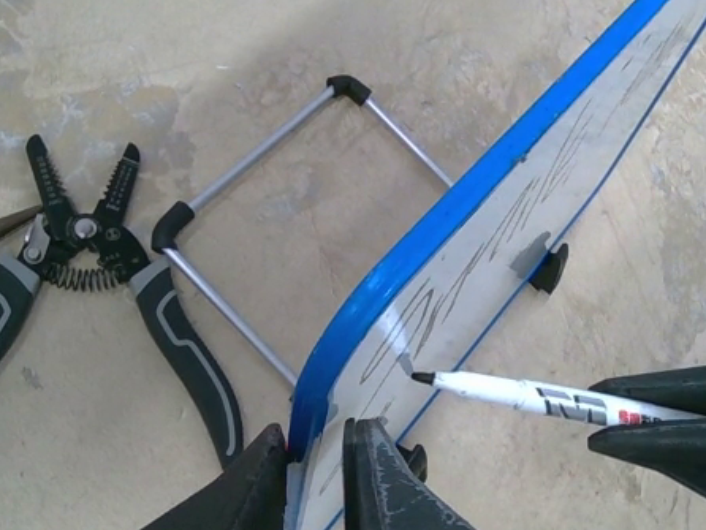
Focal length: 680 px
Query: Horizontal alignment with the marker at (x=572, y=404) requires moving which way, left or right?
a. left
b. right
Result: b.
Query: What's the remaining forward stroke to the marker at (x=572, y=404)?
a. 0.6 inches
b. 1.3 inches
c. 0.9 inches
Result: b.
